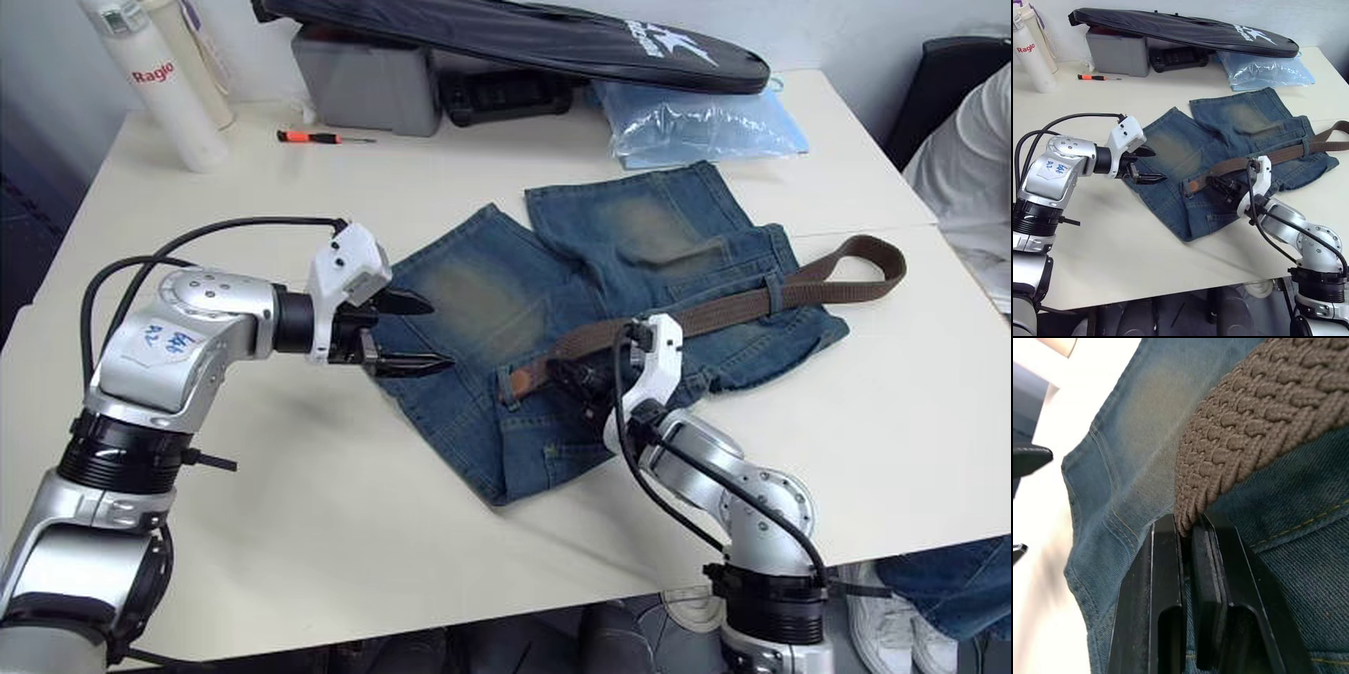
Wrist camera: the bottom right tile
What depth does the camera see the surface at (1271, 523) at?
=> Roughly 97 mm
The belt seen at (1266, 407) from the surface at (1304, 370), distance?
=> Roughly 12 mm
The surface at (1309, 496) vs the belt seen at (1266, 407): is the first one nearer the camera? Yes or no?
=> No
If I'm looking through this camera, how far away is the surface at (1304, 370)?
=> Roughly 62 mm
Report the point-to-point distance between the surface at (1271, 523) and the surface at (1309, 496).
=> Roughly 16 mm
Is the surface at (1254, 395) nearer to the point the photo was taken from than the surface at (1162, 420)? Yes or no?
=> Yes
